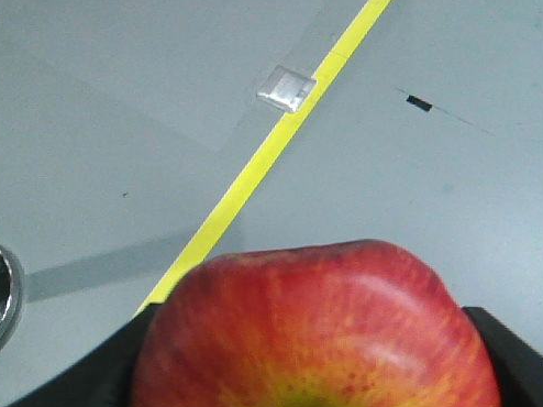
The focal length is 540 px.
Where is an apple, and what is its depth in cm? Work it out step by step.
Pixel: (313, 367)
Endpoints: (135, 364), (490, 364)
Span in pixels = 490 - 135 = 355 px
Physical span ≈ 5.8 cm
Depth = focal length × physical span / span in pixels = 540 × 5.8 / 355 = 8.8 cm
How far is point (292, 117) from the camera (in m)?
1.335
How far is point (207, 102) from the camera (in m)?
1.378
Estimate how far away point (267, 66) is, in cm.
141.1
